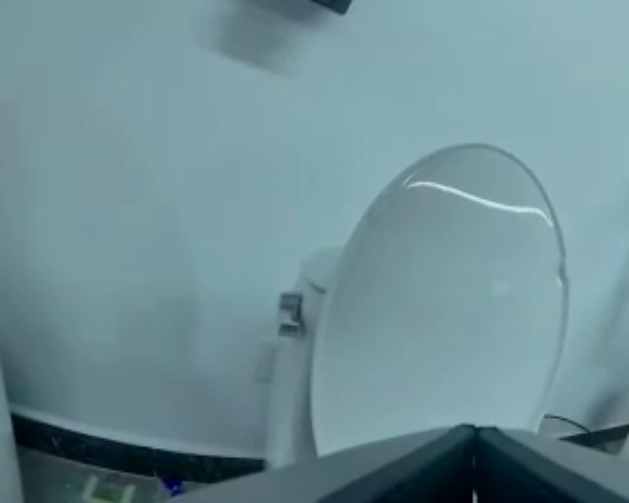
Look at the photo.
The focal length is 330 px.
Which is closer to the camera if you compare pixel (211, 298) and the raised lid seen at (432, 293)? -> raised lid seen at (432, 293)
Could you estimate how far pixel (441, 395) is from the camera (mm)? Just the number. -> 356
Distance from camera to pixel (408, 393): does it exceed 500 mm? -> no
If I'm looking through this camera, how far away is pixel (625, 434) (mm)? Just the number. -> 818
